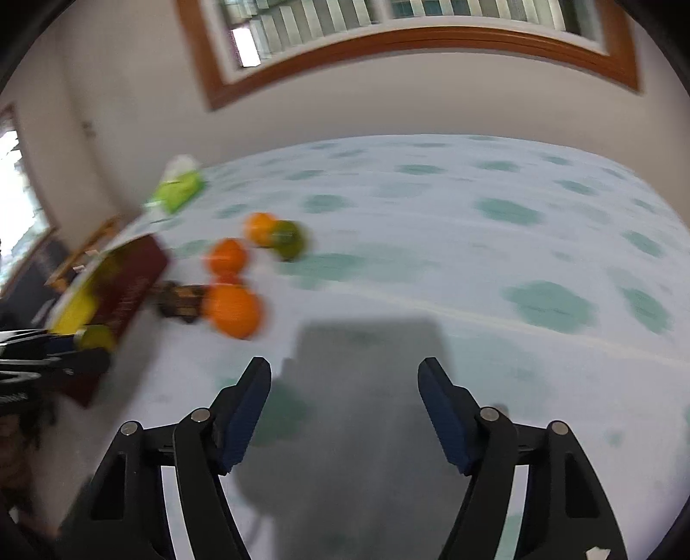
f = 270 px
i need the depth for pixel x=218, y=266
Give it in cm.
21.8 centimeters.

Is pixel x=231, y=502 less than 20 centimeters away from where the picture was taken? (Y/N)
Y.

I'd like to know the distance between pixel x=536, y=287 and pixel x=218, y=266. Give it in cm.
25.5 centimeters.

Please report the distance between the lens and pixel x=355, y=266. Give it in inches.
8.1 inches.

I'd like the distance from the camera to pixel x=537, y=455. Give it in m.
0.056 meters.

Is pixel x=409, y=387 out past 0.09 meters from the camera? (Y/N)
Y.

